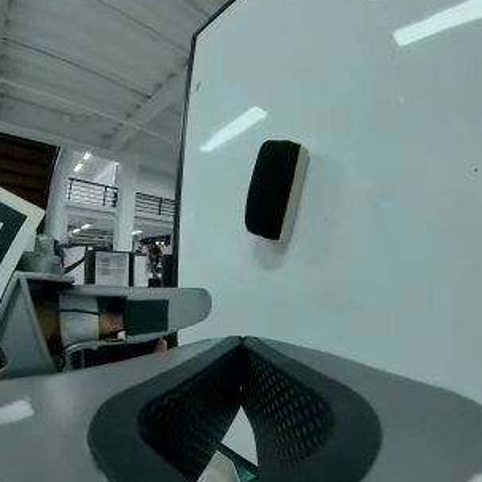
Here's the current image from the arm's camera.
### What distance separates the eraser from the camera? Tell me briefly.
The eraser has a depth from the camera of 24.3 cm.

### Measure the width of the eraser from the image. Tell me briefly.
The width of the eraser is 5.9 cm.

### What's the real length of the eraser, longest dimension? Tell me briefly.
The overall length of the eraser works out to 10.4 cm.

